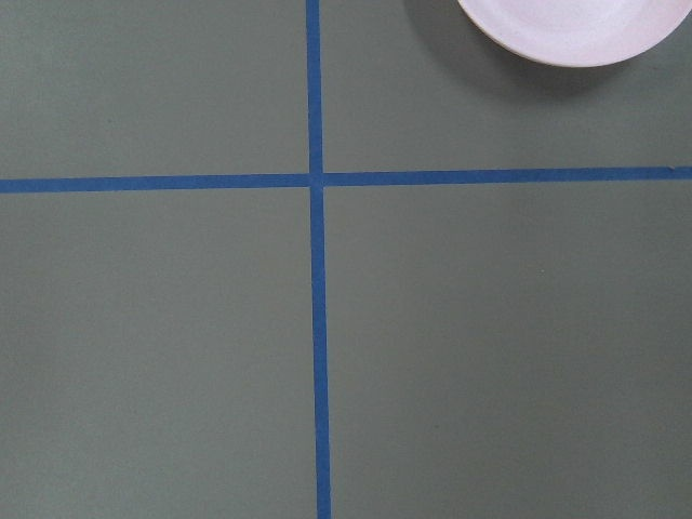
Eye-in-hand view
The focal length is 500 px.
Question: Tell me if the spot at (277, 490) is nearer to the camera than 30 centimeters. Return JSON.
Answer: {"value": false}

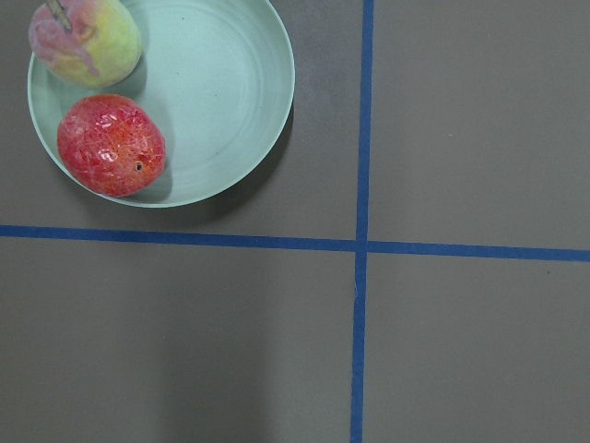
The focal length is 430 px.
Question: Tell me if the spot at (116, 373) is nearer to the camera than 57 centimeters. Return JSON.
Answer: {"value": true}

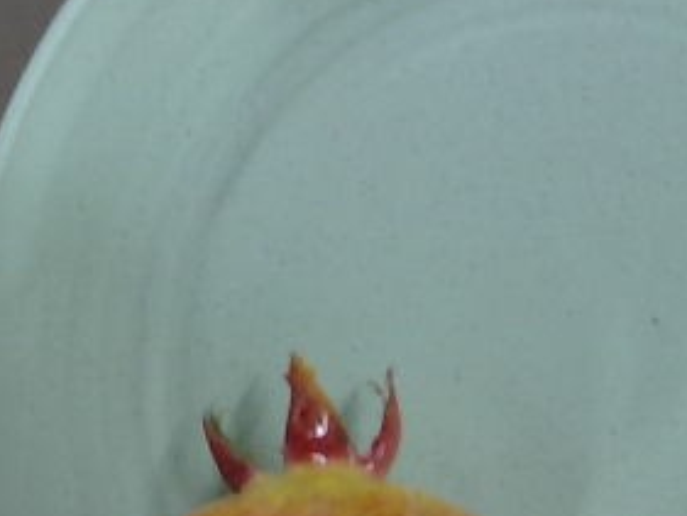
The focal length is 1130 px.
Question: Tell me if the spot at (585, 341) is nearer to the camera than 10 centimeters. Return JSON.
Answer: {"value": false}

